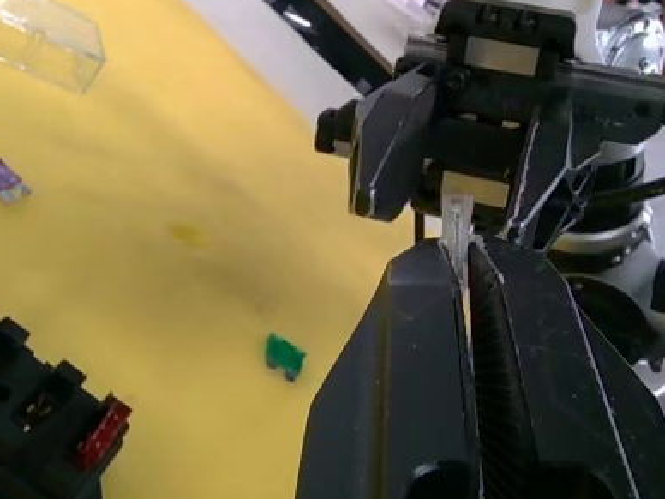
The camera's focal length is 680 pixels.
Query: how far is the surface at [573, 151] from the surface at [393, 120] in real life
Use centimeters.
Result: Approx. 5.0cm
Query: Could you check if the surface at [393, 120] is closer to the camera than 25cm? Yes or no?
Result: Yes
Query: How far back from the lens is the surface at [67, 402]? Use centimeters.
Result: Approx. 18.2cm
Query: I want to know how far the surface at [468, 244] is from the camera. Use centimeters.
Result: Approx. 9.4cm
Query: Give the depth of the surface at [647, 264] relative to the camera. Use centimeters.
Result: Approx. 34.4cm
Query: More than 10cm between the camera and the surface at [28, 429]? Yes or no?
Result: Yes
